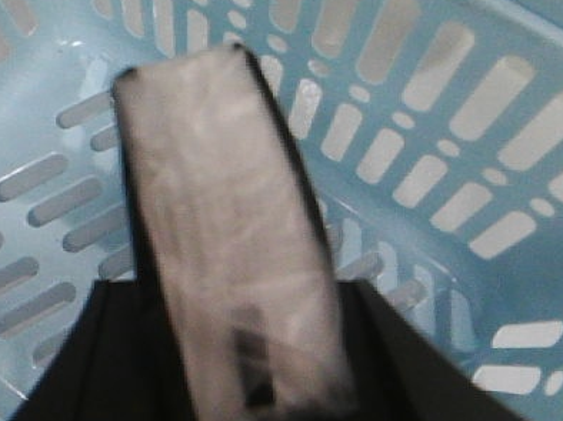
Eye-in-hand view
Tell me how far into the scene the spot at pixel column 297, row 200 sits, measured from the camera. I need it in inches. Format: JSON
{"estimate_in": 3.5}
Can you tell how far the spot at pixel column 289, row 233 is from the camera in inches? Format: JSON
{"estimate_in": 3.4}
The spot at pixel column 353, row 321 is how far from the camera in inches? Format: JSON
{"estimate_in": 4.1}
Compare the depth of the spot at pixel column 545, row 122 and the spot at pixel column 283, row 347. Which is farther? Format: JSON
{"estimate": "spot at pixel column 545, row 122"}
Let me know whether the spot at pixel column 210, row 284 is farther from the camera than 2 inches. Format: JSON
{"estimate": true}
Say the depth of the spot at pixel column 50, row 57. I need it in inches. Format: JSON
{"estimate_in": 13.8}
